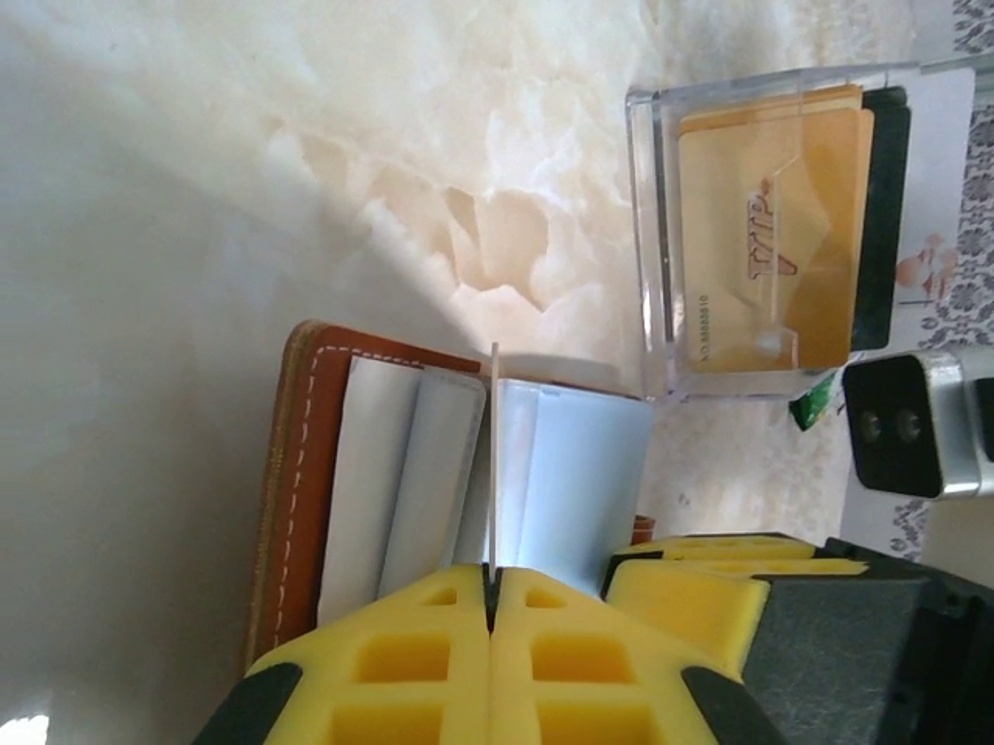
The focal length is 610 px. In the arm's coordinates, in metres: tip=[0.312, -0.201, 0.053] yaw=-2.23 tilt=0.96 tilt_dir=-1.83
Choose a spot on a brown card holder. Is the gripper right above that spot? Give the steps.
Brown card holder: at (298, 467)
Going straight down, the gripper lands at: (378, 557)
Gap right in the picture: about -0.011 m
Gap up in the picture: about 0.018 m
Picture right, in the arm's axes = (cos(yaw), sin(yaw)) = (cos(-2.23), sin(-2.23)) = (-0.612, -0.790)
Picture up, in the arm's axes = (-sin(yaw), cos(yaw)) = (0.790, -0.612)
Move = gap right * picture right + gap up * picture up = -0.011 * (-0.612, -0.790) + 0.018 * (0.790, -0.612) = (0.021, -0.002) m
New position = tip + move = (0.312, -0.201) + (0.021, -0.002) = (0.333, -0.203) m
Distance to move = sqrt(0.021^2 + (-0.002)^2) = 0.021 m
Lined up (within 0.02 m)? 0.021 >= 0.02, so no
